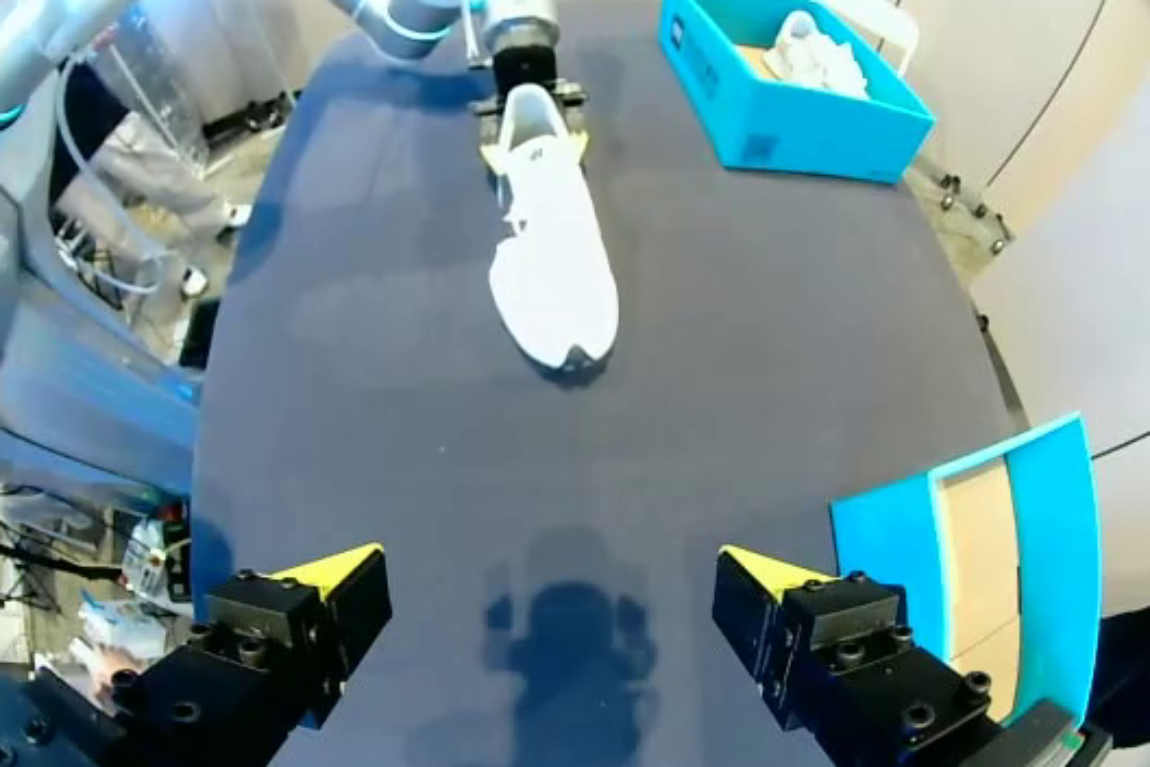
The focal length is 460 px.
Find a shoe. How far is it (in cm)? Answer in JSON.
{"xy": [554, 288], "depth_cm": 36.3}
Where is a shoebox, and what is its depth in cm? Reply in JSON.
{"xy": [772, 125], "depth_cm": 42.6}
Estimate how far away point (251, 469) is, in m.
0.387
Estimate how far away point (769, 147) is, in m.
0.459
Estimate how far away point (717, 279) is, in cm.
44.1
